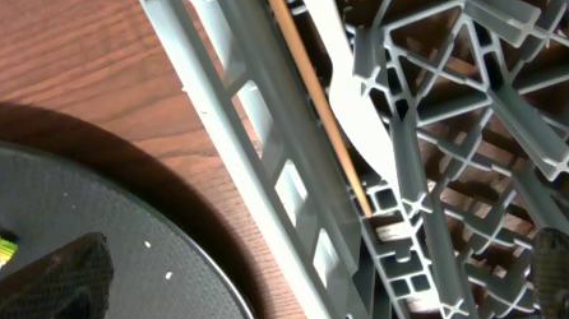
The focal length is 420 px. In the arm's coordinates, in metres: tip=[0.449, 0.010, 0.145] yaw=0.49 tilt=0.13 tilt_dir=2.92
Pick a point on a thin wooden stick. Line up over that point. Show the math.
Thin wooden stick: pixel (278, 3)
Where the gripper would land: (347, 101)
Offset right in the image ≈ -0.036 m
Offset up in the image ≈ 0.047 m
Image right, in the arm's axes = (cos(yaw), sin(yaw)) = (cos(0.49), sin(0.49)) = (0.882, 0.471)
Image up, in the arm's axes = (-sin(yaw), cos(yaw)) = (-0.471, 0.882)
Move = offset right × image right + offset up × image up = -0.036 × (0.882, 0.471) + 0.047 × (-0.471, 0.882) = (-0.054, 0.024) m
New position = tip + move = (0.449, 0.010) + (-0.054, 0.024) = (0.395, 0.034) m
Length of the move = √((-0.054)² + 0.024²) = 0.059 m
Lined up to begin with (within 0.02 m)? 0.059 ≥ 0.02, so no
